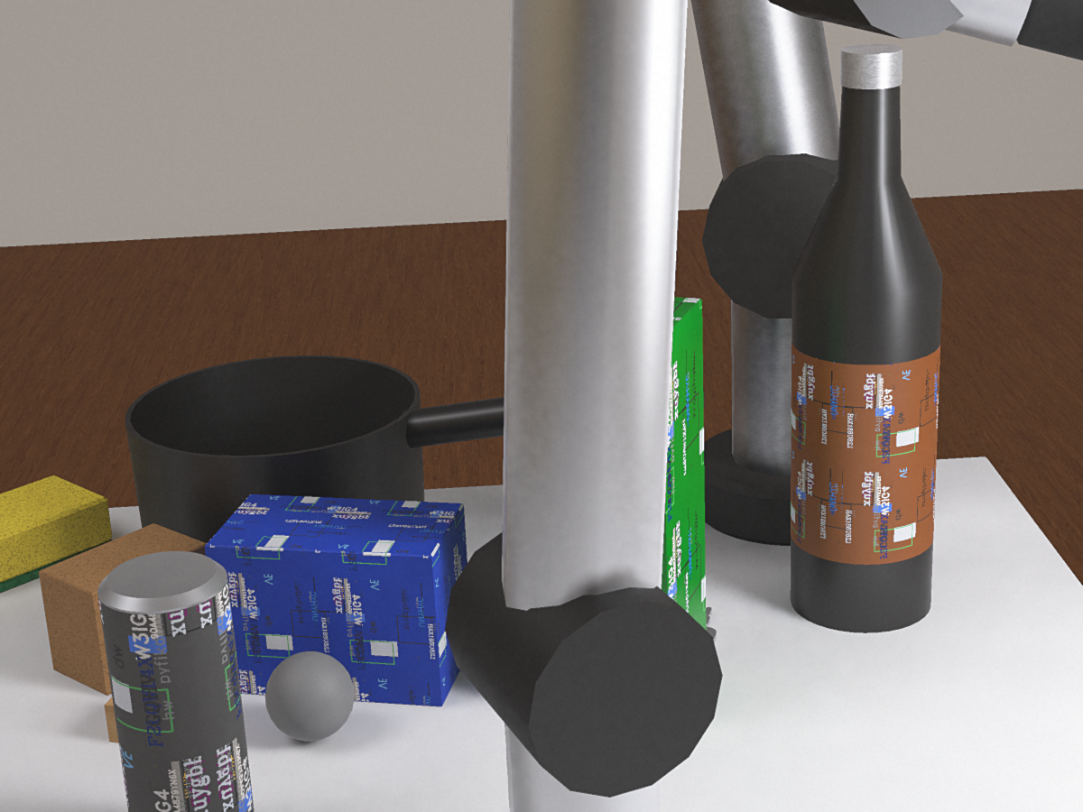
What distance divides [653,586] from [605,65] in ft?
0.61

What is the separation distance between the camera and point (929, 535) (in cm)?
96.5

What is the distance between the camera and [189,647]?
74.2cm

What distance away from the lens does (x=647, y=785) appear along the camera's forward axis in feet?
2.12

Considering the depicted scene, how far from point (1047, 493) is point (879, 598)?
2.63 m

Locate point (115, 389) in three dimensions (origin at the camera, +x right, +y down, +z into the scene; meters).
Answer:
(-0.992, -0.039, 4.254)

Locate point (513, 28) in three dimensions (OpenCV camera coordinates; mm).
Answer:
(-9, -121, 584)

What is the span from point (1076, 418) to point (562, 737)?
3.39 m

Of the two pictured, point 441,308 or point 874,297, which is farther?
point 441,308

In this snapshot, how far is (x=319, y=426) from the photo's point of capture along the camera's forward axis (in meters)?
1.15

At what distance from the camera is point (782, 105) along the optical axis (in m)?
1.00

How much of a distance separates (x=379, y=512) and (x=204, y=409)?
236mm

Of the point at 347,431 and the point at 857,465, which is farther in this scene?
the point at 347,431

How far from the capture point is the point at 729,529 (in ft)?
3.55

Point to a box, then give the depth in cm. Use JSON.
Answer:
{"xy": [345, 590], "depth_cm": 89.8}

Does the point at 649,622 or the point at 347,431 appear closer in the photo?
the point at 649,622

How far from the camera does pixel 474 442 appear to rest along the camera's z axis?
12.595ft

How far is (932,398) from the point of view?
3.074 feet
